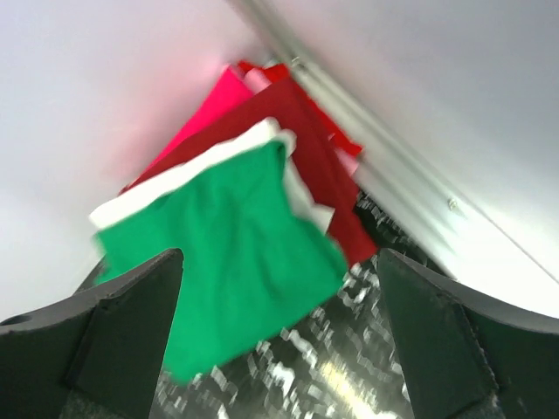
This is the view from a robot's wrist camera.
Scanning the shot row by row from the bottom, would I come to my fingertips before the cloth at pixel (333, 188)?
yes
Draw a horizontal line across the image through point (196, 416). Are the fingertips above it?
yes
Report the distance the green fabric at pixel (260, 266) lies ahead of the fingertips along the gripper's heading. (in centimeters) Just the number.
9.6
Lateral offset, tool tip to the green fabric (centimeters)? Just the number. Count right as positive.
-2.0
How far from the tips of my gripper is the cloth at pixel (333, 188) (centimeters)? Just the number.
23.3
